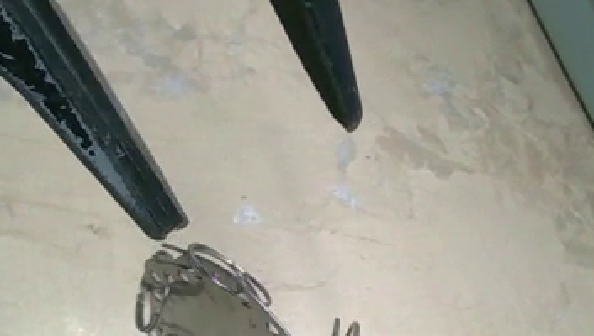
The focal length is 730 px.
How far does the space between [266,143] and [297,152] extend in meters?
0.021

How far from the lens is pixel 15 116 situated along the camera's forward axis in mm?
446

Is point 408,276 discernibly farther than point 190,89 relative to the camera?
No

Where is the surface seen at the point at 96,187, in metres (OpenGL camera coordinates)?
(-0.115, -0.012, -0.430)

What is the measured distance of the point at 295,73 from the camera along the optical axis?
1.766ft

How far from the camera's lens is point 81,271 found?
0.393 metres

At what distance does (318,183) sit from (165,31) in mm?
155

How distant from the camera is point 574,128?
592 millimetres

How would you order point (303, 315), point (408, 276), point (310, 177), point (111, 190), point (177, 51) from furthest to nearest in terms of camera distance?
1. point (177, 51)
2. point (310, 177)
3. point (408, 276)
4. point (303, 315)
5. point (111, 190)

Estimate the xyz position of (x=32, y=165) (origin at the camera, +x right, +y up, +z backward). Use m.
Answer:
(-0.150, 0.000, -0.428)

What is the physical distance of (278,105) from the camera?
0.512 meters

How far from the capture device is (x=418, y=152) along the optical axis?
0.523 m

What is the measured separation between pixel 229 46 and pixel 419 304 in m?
0.230

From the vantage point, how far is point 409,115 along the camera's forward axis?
0.545m

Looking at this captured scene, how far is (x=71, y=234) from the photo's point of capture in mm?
405

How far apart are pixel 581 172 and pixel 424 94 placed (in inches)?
5.37

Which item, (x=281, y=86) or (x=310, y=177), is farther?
(x=281, y=86)

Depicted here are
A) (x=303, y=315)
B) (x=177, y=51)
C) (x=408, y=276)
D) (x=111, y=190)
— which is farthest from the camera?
(x=177, y=51)

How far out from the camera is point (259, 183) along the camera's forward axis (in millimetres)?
464

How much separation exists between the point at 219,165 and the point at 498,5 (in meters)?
0.339

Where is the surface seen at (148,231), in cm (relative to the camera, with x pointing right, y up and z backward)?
(-2.9, -1.3, -14.4)

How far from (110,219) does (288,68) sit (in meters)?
0.186

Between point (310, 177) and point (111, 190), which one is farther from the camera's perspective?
point (310, 177)
